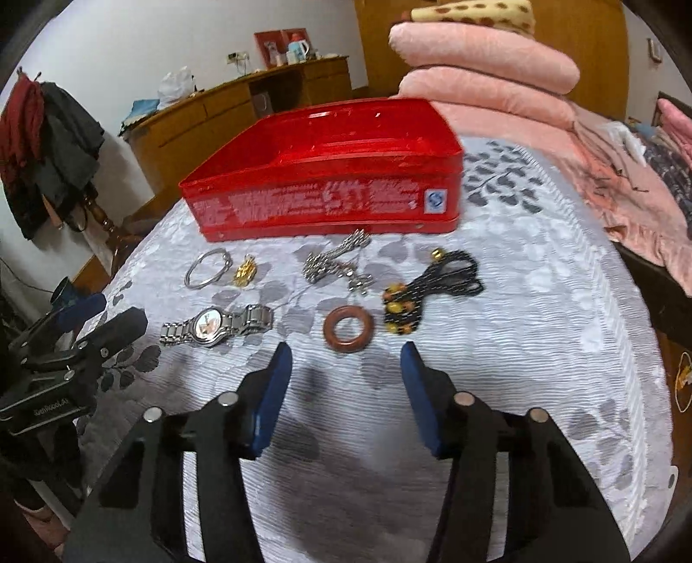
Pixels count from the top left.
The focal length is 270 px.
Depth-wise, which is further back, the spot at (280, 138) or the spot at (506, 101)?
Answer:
spot at (506, 101)
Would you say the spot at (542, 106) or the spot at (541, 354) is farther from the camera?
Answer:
spot at (542, 106)
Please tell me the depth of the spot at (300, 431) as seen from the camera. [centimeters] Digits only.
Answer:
11.9
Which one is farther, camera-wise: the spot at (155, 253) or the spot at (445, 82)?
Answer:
spot at (445, 82)
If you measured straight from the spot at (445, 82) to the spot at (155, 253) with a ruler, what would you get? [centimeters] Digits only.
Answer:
90.7
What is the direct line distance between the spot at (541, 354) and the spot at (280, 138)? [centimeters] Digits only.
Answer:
42.0
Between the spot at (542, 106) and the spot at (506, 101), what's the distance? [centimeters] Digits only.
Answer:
12.6
